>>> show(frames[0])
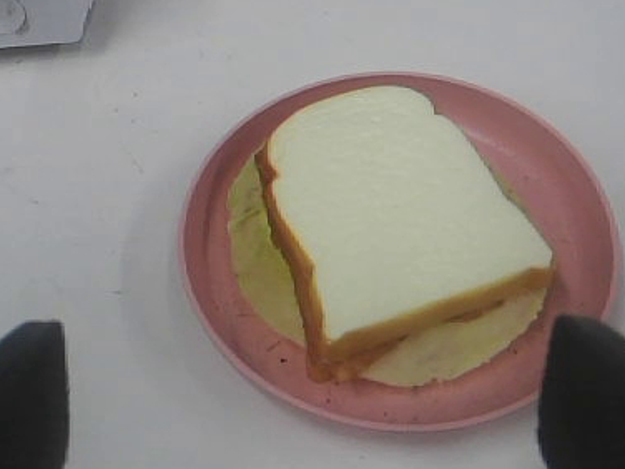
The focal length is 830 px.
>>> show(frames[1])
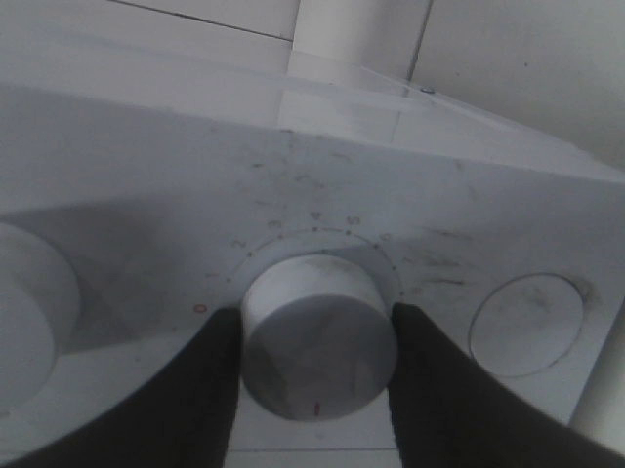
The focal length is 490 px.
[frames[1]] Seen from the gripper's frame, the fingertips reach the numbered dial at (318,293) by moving 0.1cm right, 2.0cm up and 1.1cm back.
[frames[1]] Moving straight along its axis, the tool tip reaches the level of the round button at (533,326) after 1.7cm.
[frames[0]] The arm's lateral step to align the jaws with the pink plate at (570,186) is 14.1cm right.
